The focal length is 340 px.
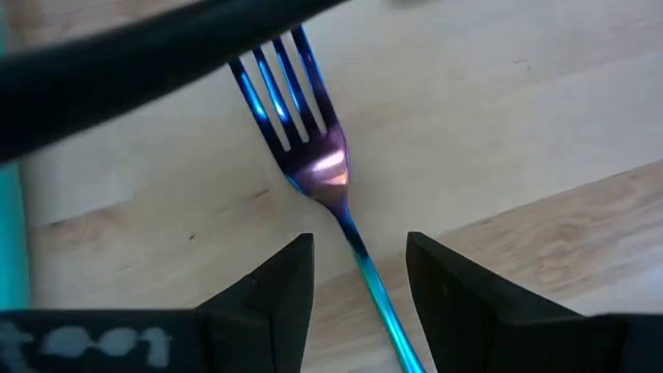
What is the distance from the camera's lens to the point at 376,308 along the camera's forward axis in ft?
0.425

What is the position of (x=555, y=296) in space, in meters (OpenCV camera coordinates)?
(0.095, 0.046, 0.143)

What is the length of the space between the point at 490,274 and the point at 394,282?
0.057 m

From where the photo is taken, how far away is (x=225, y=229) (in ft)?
0.377

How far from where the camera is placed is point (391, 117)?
117mm

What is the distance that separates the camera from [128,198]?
108 millimetres

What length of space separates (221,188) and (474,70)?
98 mm

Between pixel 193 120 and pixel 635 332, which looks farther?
pixel 193 120

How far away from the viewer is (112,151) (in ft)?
0.344

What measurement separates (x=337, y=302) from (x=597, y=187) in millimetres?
116

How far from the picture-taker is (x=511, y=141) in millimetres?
126

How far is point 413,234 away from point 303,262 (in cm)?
3.9

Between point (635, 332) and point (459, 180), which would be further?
point (459, 180)

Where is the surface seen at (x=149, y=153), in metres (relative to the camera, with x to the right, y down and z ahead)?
(-0.059, -0.011, 0.107)

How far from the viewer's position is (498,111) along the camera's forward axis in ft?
0.404

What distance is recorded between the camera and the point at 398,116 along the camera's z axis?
117 mm

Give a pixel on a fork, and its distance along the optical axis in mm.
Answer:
(316,165), 115 mm

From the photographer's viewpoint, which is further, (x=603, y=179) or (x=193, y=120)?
(x=603, y=179)
